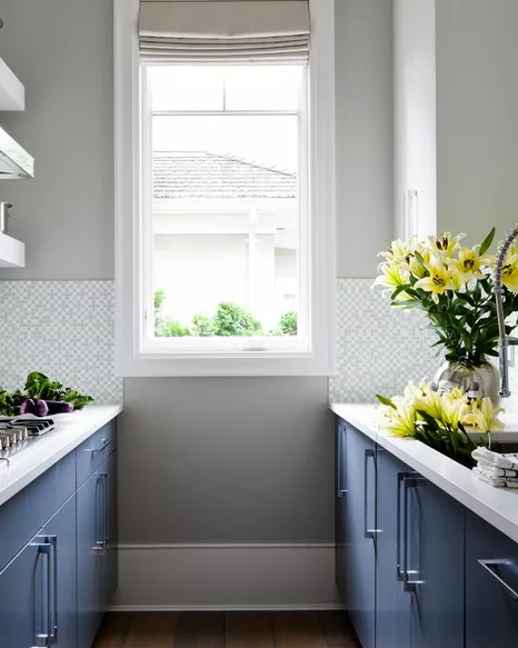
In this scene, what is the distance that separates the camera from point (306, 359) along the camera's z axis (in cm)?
338

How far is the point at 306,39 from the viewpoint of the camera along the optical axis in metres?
3.37

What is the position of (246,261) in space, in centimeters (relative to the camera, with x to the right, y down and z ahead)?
(-6, -26, 350)

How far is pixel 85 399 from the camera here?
10.3 ft

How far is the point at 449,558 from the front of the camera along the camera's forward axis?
5.50 feet

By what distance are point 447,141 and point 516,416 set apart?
0.93 metres

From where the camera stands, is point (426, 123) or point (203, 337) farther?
point (203, 337)

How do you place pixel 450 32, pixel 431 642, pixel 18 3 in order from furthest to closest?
pixel 18 3 > pixel 450 32 > pixel 431 642

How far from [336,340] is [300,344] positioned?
0.15 meters

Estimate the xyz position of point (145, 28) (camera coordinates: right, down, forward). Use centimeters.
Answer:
(-46, -119, 332)

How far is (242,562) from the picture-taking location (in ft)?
11.1

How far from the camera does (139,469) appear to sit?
337 centimetres

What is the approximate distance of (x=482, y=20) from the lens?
2742mm

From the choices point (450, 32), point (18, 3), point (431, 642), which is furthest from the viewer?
point (18, 3)

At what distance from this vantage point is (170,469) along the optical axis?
3383 millimetres

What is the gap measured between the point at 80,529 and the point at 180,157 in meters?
1.66

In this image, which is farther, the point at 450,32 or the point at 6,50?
the point at 6,50

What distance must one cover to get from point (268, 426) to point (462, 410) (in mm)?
1300

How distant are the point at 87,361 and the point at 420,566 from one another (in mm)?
1849

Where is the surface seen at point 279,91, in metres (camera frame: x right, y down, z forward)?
(0.08, -0.97, 3.47)

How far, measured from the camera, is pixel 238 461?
11.1 feet

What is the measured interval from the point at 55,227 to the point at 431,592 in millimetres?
2187
